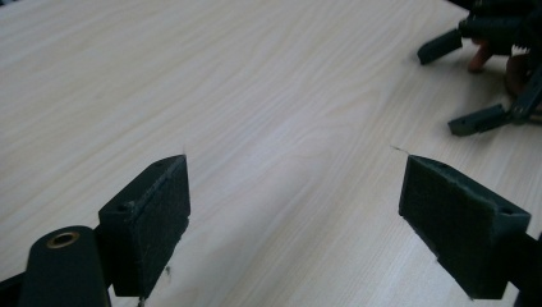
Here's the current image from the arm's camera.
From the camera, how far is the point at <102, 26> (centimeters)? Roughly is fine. 30
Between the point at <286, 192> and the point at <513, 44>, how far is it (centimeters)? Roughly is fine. 25
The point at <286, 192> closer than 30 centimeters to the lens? Yes
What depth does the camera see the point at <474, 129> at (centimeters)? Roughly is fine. 24
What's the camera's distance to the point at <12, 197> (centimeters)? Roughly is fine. 20
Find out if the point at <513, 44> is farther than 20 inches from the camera No
